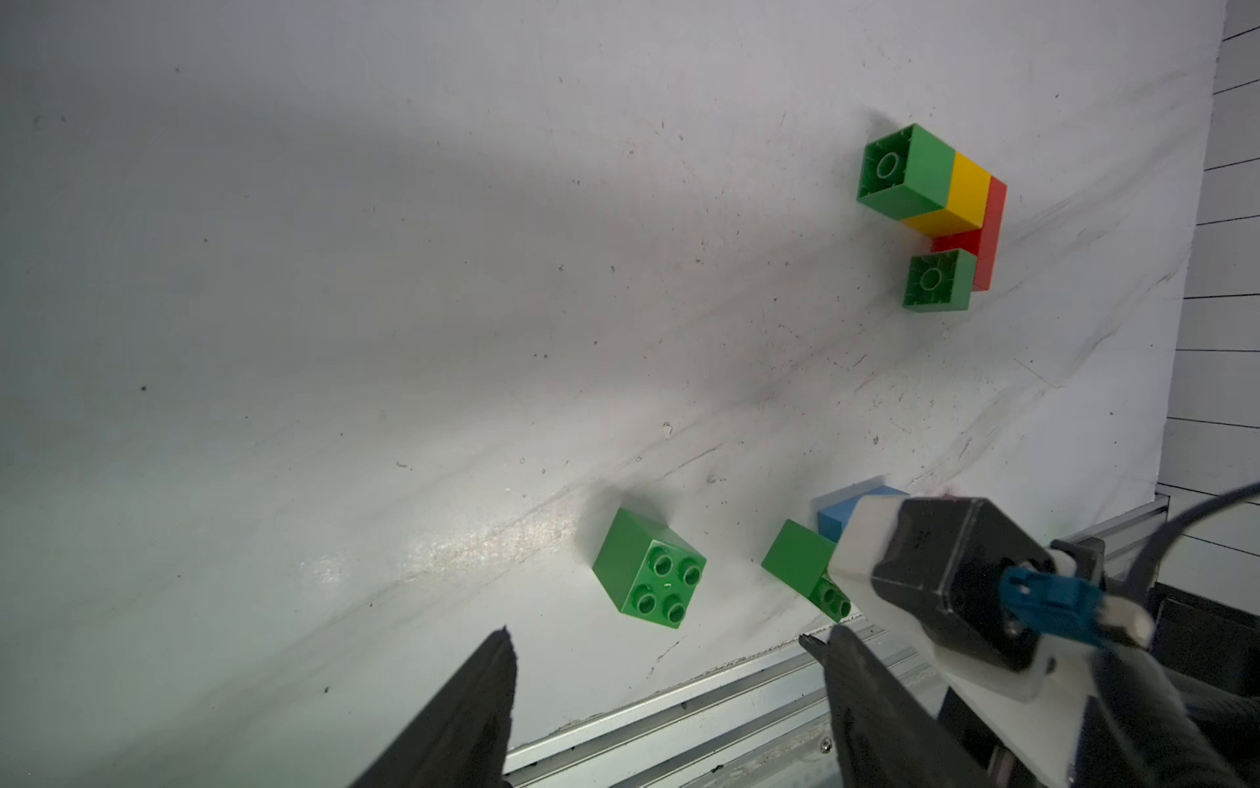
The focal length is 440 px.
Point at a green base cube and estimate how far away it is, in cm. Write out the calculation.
Location: (650, 567)
Opposite edges: (600, 549), (693, 590)
Size in the image = √((693 − 600)² + (590 − 549)²) = 102 px
Physical size ≈ 4.6 cm
Distance from the camera = focal length × physical size / size in the image = 440 × 4.6 / 102 = 19.8 cm
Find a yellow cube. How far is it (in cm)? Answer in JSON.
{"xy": [960, 217], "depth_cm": 26.7}
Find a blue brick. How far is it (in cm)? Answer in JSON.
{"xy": [833, 510], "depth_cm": 28.3}
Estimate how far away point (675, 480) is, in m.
0.23
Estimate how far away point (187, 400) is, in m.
0.14
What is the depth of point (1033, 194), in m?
0.36
